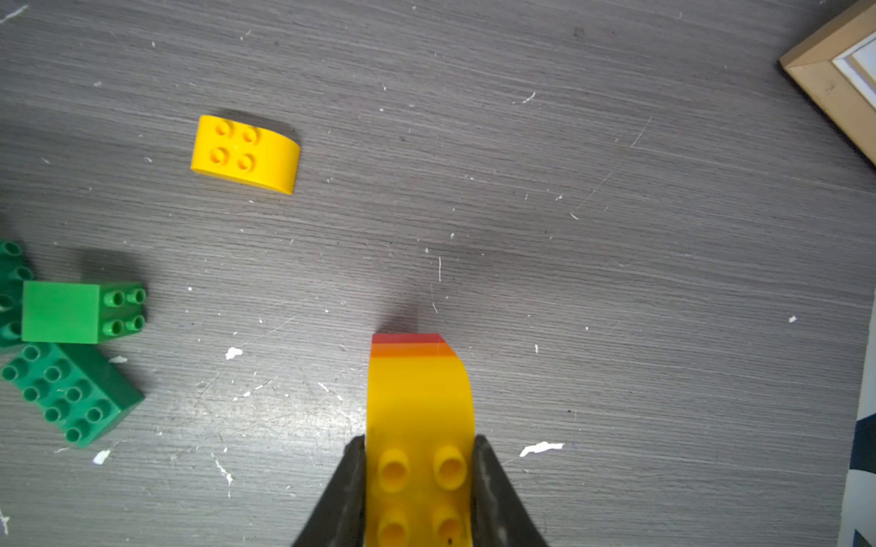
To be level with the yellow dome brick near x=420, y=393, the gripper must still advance 0.7cm.
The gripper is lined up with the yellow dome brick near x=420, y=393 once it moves 0.2cm to the left and 1.5cm up.
